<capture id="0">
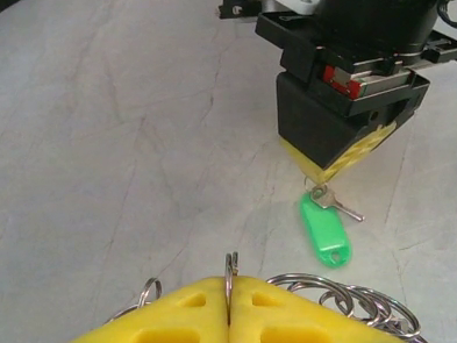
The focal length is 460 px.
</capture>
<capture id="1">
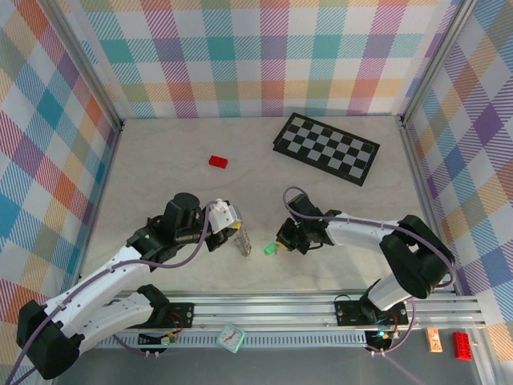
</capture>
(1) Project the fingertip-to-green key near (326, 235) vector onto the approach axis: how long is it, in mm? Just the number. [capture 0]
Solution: 152
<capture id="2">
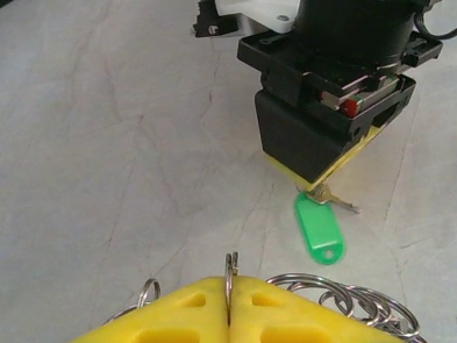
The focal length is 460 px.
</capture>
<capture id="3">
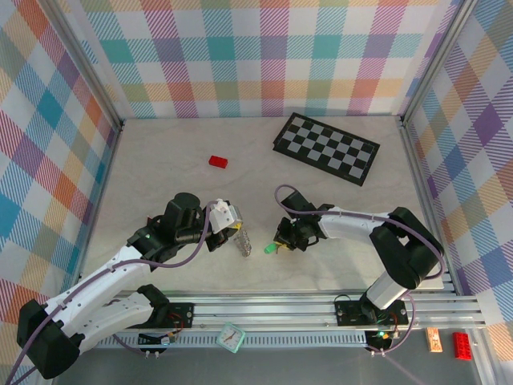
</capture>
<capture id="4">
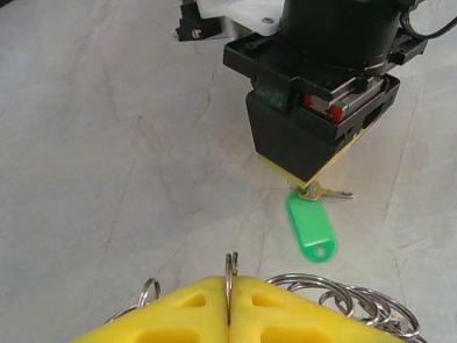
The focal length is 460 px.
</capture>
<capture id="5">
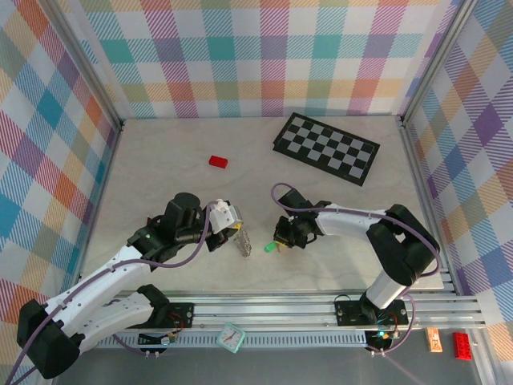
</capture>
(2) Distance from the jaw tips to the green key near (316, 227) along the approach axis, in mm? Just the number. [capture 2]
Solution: 156
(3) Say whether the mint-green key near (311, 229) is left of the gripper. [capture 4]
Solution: no
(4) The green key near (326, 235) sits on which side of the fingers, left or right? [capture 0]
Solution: right
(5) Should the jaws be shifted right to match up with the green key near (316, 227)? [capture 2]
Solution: yes
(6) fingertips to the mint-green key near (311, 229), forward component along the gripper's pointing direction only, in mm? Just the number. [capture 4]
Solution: 156
